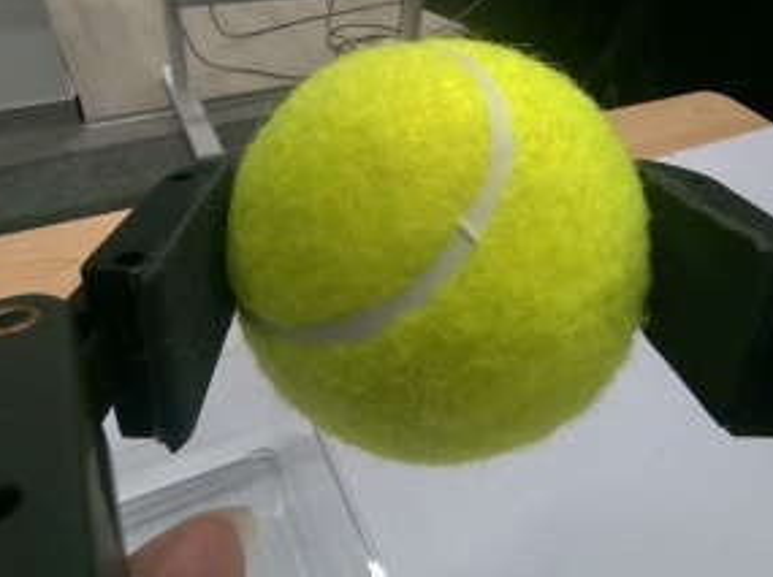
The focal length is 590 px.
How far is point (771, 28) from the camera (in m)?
1.261
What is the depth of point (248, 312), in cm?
9.6
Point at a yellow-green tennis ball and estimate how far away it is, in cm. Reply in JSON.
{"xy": [438, 226], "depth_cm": 7.8}
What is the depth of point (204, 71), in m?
1.884
